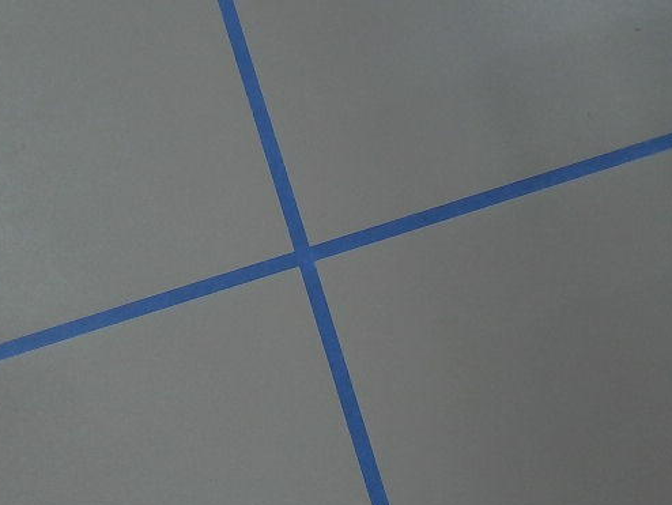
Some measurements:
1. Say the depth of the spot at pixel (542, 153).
40.4 centimetres
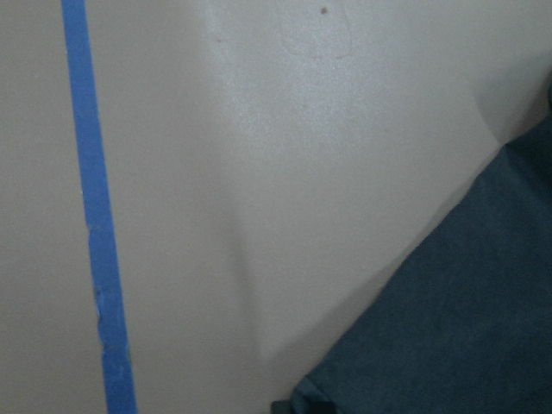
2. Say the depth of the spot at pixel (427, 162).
19.7 centimetres
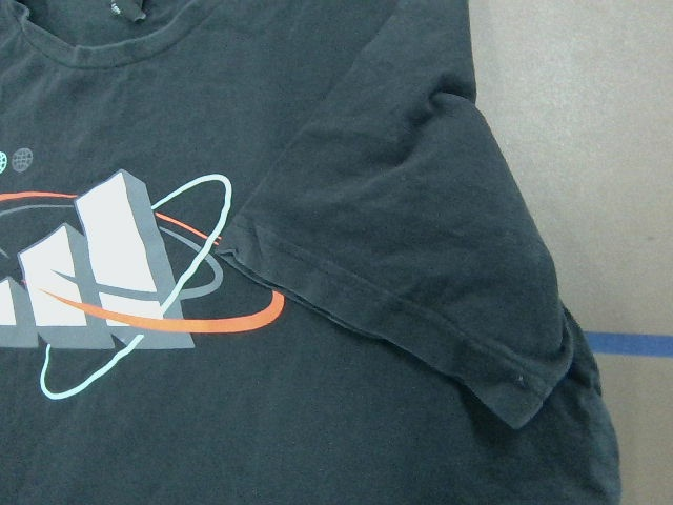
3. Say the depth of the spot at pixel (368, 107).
27.0 centimetres
